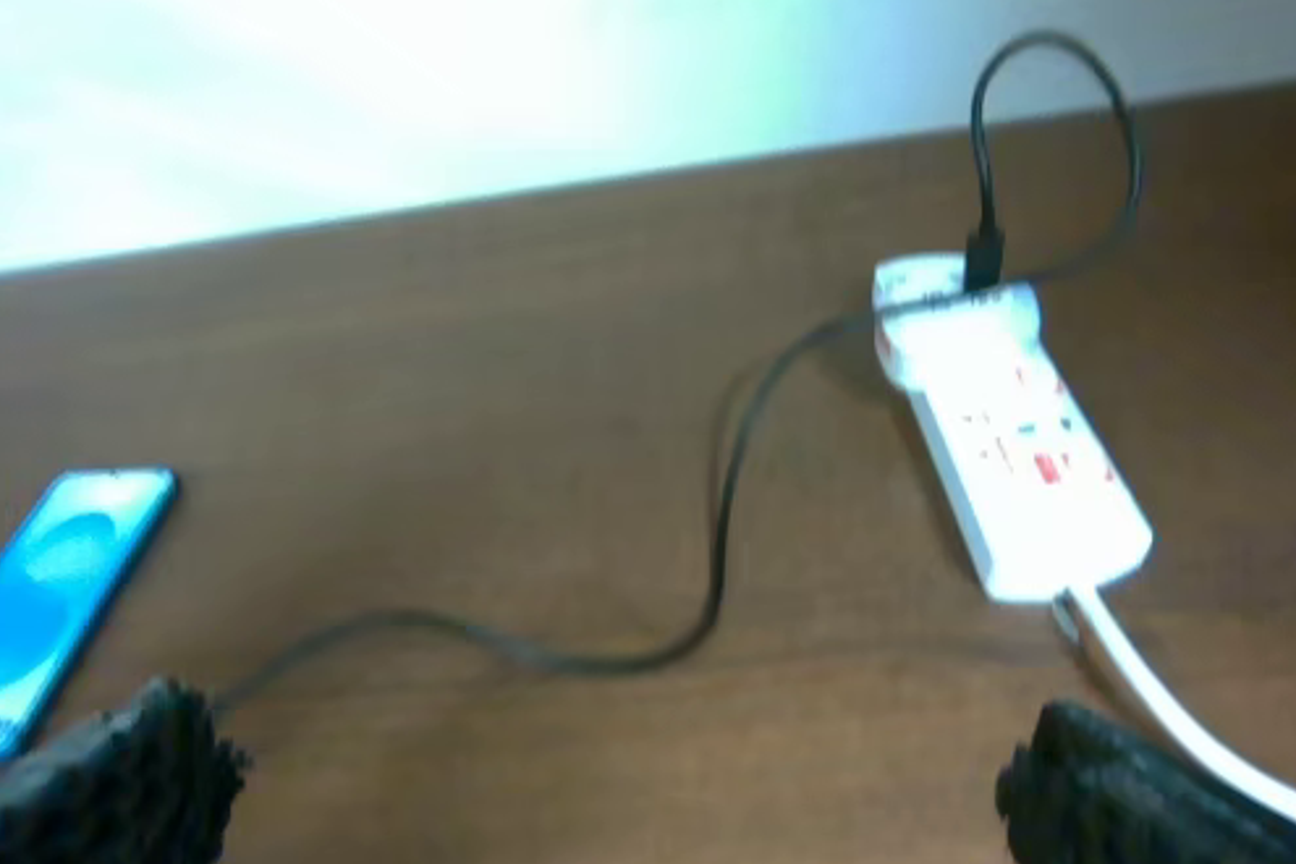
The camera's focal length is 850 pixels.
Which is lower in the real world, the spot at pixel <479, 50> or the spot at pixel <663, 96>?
the spot at pixel <663, 96>

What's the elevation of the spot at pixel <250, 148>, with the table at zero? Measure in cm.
6.7 centimetres

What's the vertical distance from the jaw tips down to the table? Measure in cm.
21.3 centimetres

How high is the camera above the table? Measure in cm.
30.2 centimetres

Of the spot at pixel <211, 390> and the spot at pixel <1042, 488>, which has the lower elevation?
the spot at pixel <211, 390>

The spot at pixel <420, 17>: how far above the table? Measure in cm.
13.4 centimetres

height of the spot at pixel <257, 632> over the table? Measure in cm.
0.0 centimetres

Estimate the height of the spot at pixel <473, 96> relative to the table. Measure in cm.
7.8 centimetres

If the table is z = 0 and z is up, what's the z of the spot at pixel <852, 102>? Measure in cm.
3.2 centimetres

